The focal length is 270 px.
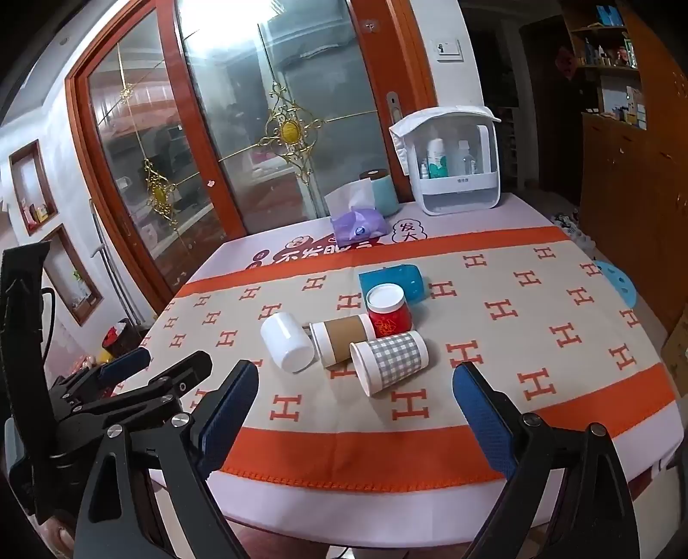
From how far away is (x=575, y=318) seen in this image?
323mm

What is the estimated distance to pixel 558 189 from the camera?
2.365 metres

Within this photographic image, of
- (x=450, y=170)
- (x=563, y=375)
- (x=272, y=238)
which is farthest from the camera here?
(x=272, y=238)

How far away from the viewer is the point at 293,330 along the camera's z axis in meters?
0.396

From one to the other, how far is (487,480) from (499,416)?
22.3 centimetres

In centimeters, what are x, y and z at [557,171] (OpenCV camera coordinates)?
(253.1, -155.7, 231.0)

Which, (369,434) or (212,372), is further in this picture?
(212,372)

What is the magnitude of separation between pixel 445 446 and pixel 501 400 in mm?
223

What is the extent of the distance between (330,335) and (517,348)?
10.66 inches

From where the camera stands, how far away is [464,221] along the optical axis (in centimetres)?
65.7

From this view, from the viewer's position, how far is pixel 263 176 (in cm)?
85.6

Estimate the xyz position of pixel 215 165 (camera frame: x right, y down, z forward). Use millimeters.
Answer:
(-524, -488, 797)

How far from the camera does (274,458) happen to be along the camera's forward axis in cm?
28.4

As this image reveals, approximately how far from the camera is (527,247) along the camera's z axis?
1.642ft

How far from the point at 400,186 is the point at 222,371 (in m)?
0.764

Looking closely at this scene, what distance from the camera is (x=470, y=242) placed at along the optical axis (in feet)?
1.854

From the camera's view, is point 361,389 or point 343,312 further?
point 343,312

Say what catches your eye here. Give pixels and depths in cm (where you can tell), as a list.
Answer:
- brown-sleeved paper cup (342, 340): 35.5 cm
- white cup (287, 342): 37.6 cm
- blue cup (396, 279)
- red cup (388, 310): 35.1 cm
- grey checked paper cup (390, 358): 30.6 cm
